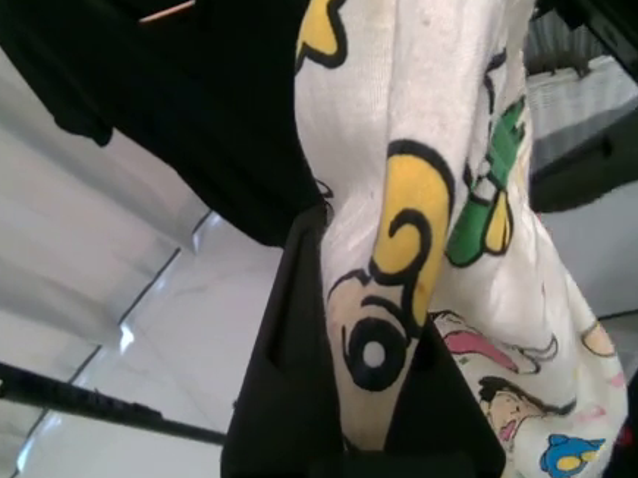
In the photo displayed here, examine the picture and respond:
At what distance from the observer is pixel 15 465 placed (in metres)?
1.496

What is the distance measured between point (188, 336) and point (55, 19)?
43.66 inches

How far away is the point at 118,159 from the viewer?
1374 millimetres

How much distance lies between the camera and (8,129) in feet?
3.703

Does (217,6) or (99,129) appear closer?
(217,6)

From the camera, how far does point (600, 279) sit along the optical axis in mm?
1038

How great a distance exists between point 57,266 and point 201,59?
108.9 cm

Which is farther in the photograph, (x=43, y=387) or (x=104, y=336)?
(x=104, y=336)

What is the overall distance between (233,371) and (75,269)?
0.591 metres

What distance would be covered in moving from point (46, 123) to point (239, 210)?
729 mm

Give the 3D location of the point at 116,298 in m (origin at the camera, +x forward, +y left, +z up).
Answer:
(1.588, 0.687, -0.203)

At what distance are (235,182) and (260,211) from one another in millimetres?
85

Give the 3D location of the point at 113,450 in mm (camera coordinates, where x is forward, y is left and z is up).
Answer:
(1390, 612, -635)

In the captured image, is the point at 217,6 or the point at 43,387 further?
the point at 43,387

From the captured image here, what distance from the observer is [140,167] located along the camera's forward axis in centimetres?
143.8

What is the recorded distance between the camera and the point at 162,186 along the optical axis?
4.999 feet

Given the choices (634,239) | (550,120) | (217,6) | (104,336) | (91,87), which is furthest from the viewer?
(104,336)

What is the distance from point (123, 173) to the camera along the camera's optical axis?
140.6cm

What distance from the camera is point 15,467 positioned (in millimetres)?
1495

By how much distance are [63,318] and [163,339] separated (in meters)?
0.308

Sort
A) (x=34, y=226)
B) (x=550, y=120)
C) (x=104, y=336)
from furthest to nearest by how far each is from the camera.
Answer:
(x=104, y=336) > (x=34, y=226) > (x=550, y=120)

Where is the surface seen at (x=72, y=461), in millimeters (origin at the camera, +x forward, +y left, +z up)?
(1435, 763, -691)

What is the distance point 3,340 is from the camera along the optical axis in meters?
1.346
